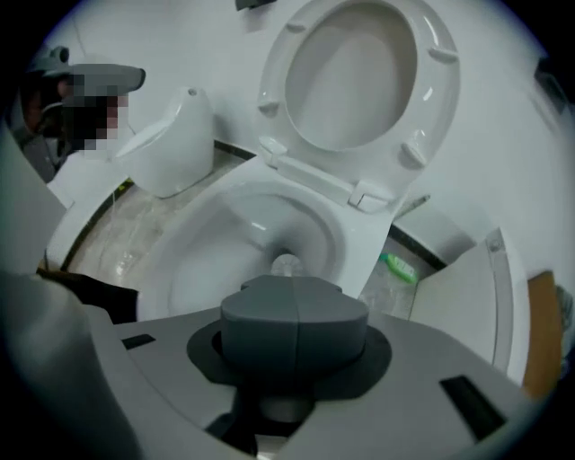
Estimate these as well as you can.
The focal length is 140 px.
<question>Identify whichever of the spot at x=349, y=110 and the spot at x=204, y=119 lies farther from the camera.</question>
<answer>the spot at x=204, y=119</answer>
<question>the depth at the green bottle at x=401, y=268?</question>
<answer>roughly 21.8 inches</answer>
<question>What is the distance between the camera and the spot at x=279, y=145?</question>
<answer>roughly 10.5 inches</answer>
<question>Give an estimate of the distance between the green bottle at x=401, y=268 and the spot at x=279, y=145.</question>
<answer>roughly 29.3 inches</answer>
